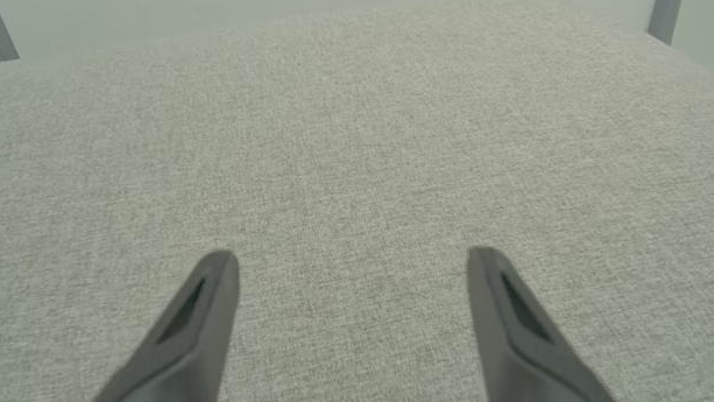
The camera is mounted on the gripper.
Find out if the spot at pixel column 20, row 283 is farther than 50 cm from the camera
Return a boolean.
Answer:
false
